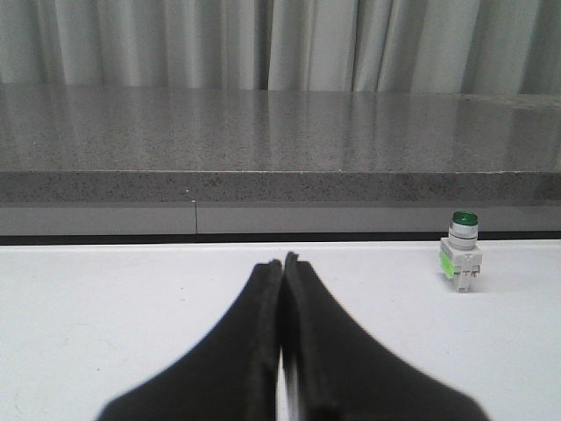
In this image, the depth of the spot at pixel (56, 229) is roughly 52cm.
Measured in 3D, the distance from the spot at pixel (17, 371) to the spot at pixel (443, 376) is 34cm.
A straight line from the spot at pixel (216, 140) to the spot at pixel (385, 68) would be 65cm long.
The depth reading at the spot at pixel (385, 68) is 111cm.
